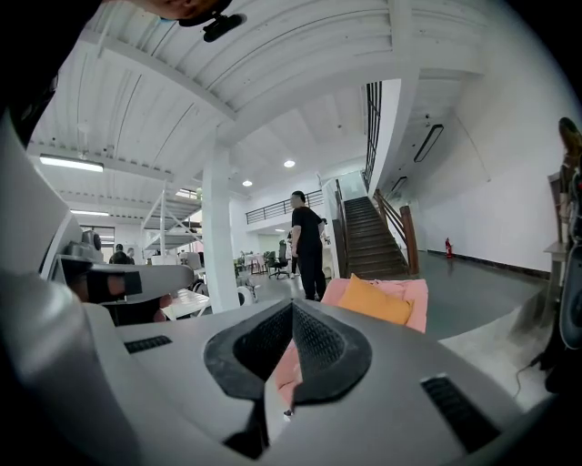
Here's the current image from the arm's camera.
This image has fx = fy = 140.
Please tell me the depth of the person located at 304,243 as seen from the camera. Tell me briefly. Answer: Measured from the camera, the person located at 304,243 is 184.8 centimeters away.
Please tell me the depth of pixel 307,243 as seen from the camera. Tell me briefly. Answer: Measured from the camera, pixel 307,243 is 184.6 centimeters away.
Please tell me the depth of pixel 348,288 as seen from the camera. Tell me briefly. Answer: Measured from the camera, pixel 348,288 is 69.8 centimeters away.
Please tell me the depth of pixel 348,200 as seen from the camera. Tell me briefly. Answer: Measured from the camera, pixel 348,200 is 616.8 centimeters away.
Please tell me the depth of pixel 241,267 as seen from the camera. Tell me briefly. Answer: Measured from the camera, pixel 241,267 is 532.4 centimeters away.
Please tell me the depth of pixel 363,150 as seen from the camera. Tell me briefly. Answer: Measured from the camera, pixel 363,150 is 593.7 centimeters away.
